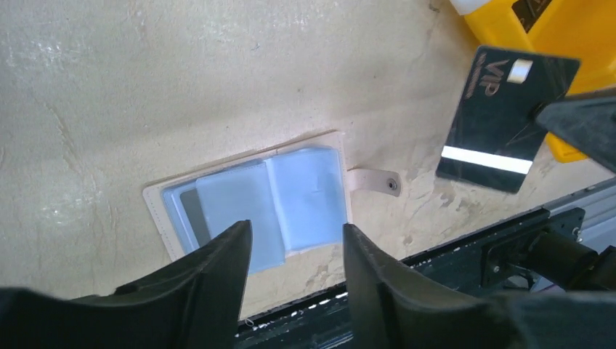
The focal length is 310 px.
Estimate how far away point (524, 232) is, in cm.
42.0
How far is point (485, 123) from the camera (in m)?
0.186
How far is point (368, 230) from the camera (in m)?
0.321
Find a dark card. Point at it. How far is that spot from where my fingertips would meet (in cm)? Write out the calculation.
Where the fingertips would meet: pixel (296, 228), depth ≈ 14.8 cm
Dark card: pixel (519, 80), depth ≈ 17.2 cm
Forward = object depth - fingertip depth = 17.2 - 14.8 = 2.4 cm
Right of the fingertips ≈ 12.3 cm
Down from the fingertips ≈ -7.8 cm
Total distance = √(forward² + right² + down²) = √(2.4² + 12.3² + (-7.8)²) = 14.8 cm
